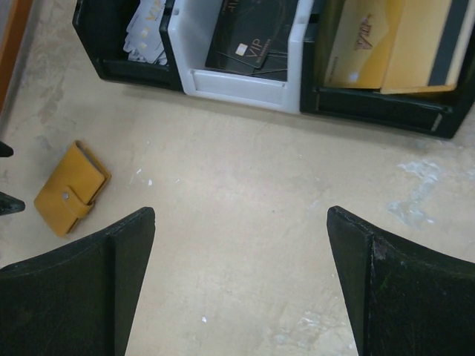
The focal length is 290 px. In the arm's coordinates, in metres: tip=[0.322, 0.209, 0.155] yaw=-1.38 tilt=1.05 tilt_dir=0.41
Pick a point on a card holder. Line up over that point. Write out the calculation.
Card holder: pixel (64, 200)
Where the gripper would land: (294, 213)
Gap right in the image ≈ -0.280 m
Gap up in the image ≈ 0.016 m
Image right, in the arm's axes = (cos(yaw), sin(yaw)) = (cos(-1.38), sin(-1.38)) = (0.190, -0.982)
Image up, in the arm's axes = (-sin(yaw), cos(yaw)) = (0.982, 0.190)
Move = gap right · image right + gap up · image up = -0.280 · (0.190, -0.982) + 0.016 · (0.982, 0.190) = (-0.037, 0.278) m
New position = tip + move = (0.322, 0.209) + (-0.037, 0.278) = (0.285, 0.487) m
Length of the move = √((-0.037)² + 0.278²) = 0.280 m
Already lined up (within 0.02 m)? 0.280 ≥ 0.02, so no
